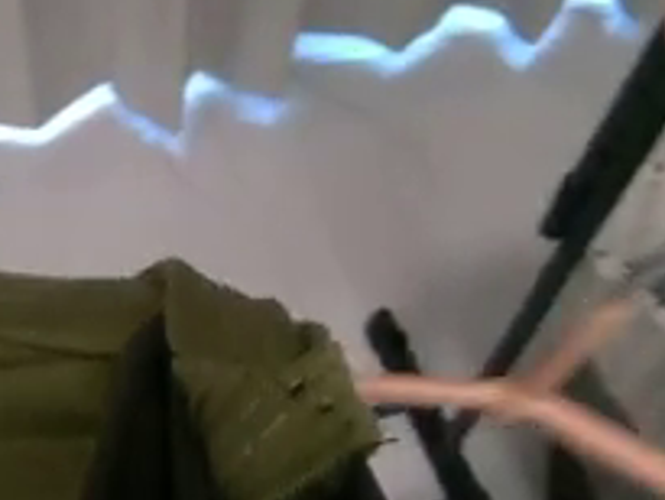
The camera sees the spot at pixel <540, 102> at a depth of 172.3cm.
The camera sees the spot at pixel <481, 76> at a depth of 173.4cm.
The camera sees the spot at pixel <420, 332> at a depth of 144.1cm.
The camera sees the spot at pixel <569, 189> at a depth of 92.7cm.
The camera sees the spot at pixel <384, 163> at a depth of 160.1cm.
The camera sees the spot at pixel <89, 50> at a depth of 146.3cm.
